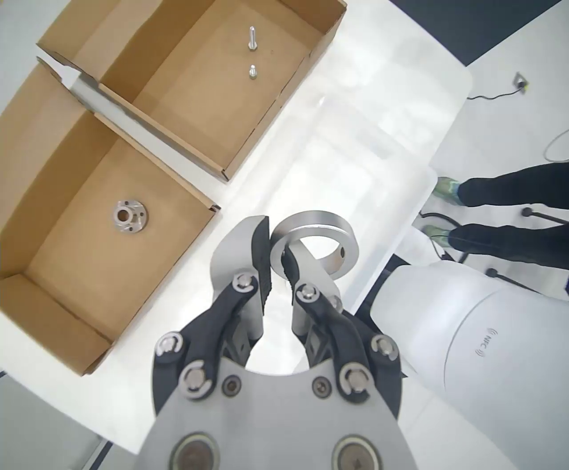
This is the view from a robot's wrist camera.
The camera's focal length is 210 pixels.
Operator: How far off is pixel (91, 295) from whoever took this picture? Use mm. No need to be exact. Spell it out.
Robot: Three hundred forty-four millimetres
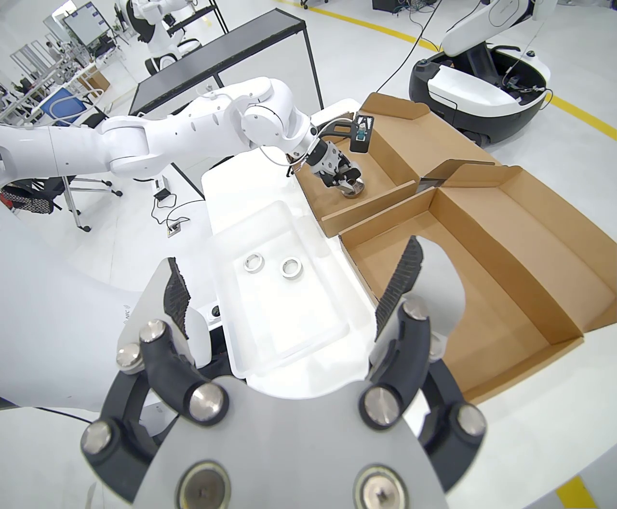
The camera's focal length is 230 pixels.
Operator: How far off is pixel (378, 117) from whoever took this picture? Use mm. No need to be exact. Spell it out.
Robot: Six hundred forty-one millimetres
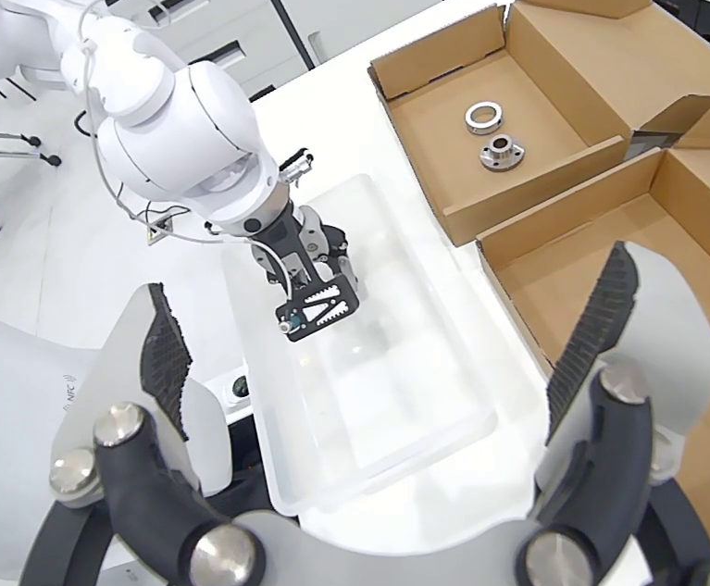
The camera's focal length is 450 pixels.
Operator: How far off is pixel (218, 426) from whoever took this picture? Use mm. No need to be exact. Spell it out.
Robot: Five hundred ninety-seven millimetres
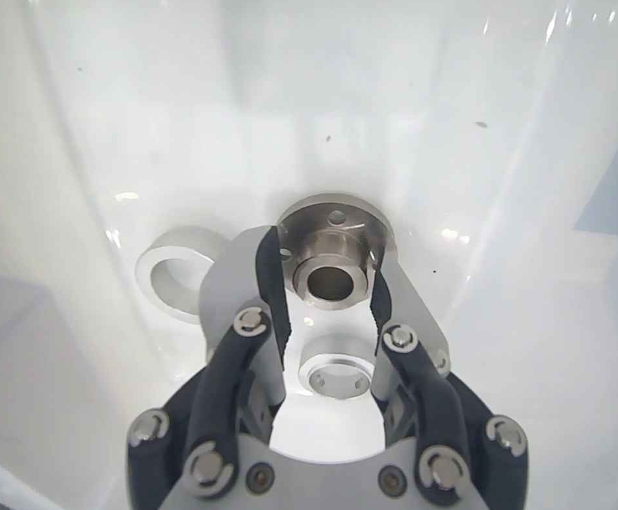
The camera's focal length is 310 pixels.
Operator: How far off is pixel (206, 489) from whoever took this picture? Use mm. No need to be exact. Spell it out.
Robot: Fifty-four millimetres
